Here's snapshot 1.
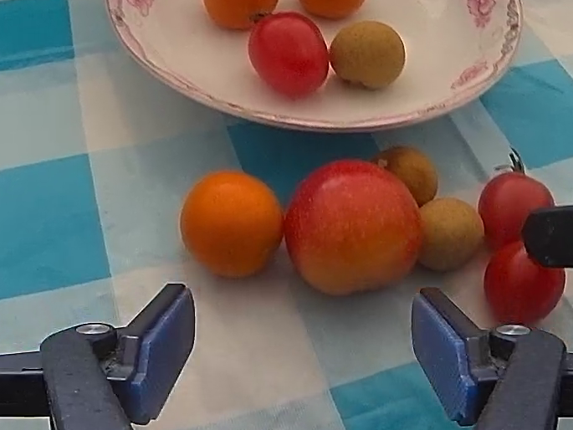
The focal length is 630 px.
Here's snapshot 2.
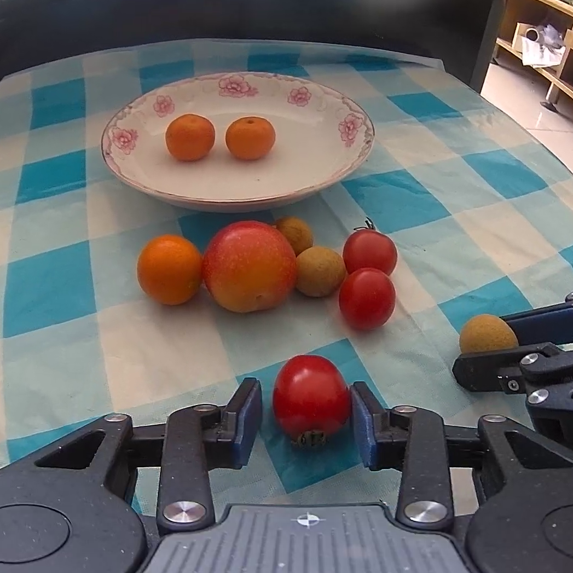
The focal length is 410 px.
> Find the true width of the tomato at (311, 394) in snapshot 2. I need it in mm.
29 millimeters
